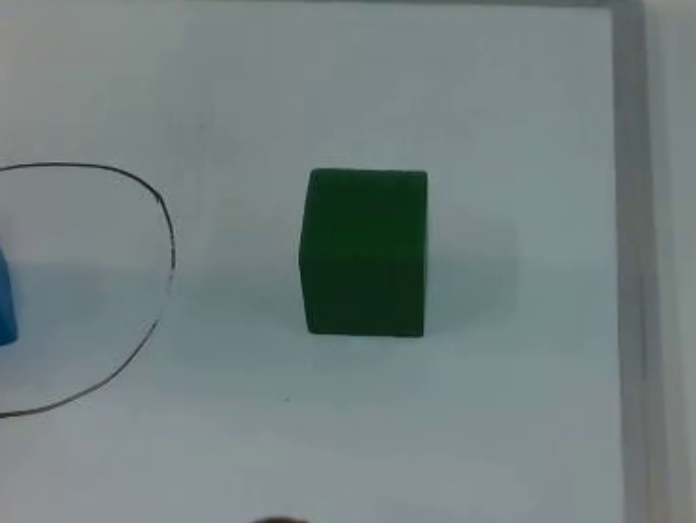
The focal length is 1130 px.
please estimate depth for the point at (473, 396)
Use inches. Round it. It's about 18 inches away.
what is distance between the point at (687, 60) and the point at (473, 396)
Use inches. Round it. The distance is about 9 inches.
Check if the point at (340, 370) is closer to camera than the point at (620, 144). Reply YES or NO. YES
